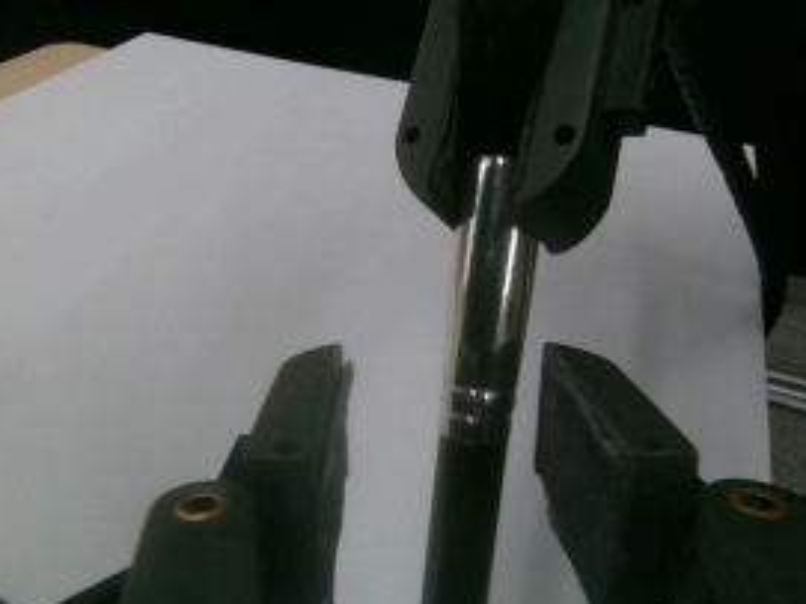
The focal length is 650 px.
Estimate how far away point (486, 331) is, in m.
0.10
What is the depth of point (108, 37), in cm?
122.0
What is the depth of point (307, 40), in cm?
99.7
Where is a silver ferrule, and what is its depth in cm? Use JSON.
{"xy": [492, 284], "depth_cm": 10.2}
